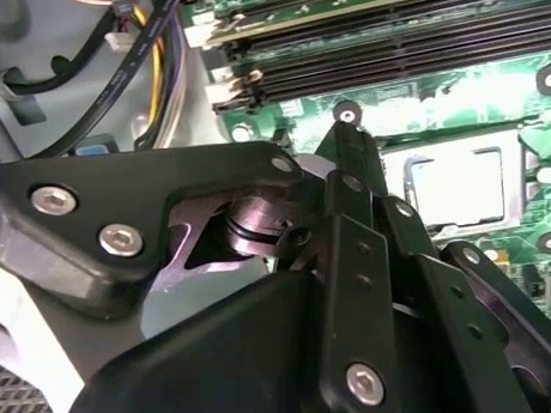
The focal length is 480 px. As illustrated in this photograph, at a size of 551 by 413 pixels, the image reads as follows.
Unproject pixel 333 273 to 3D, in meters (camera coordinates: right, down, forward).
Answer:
(0.010, 0.012, 0.082)

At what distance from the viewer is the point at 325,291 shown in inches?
3.09

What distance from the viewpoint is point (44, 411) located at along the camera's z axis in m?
0.117

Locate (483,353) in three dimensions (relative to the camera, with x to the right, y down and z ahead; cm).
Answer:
(3.5, 2.5, 7.9)

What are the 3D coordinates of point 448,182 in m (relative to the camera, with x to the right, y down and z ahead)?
(0.070, -0.010, 0.186)

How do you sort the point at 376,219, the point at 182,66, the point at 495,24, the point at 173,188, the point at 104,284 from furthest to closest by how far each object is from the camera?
1. the point at 182,66
2. the point at 495,24
3. the point at 376,219
4. the point at 173,188
5. the point at 104,284

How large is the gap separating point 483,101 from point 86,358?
15.8 cm

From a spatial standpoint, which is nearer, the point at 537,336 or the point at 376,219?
the point at 537,336

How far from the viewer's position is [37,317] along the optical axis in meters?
0.070

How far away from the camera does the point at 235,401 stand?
0.062 meters

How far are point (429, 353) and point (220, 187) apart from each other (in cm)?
5.1

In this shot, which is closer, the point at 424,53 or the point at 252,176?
the point at 252,176

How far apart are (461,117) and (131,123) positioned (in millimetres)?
142

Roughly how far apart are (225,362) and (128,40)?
0.150 metres

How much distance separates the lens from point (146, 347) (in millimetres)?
65

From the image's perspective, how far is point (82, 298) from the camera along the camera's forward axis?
0.071 metres

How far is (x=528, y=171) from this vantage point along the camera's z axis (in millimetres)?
182

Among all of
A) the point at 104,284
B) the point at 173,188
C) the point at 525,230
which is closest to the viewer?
the point at 104,284

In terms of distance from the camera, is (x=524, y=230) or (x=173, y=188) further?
(x=524, y=230)

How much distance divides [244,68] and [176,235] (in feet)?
0.309

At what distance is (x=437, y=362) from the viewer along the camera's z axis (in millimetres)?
80

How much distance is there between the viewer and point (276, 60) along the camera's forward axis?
174mm
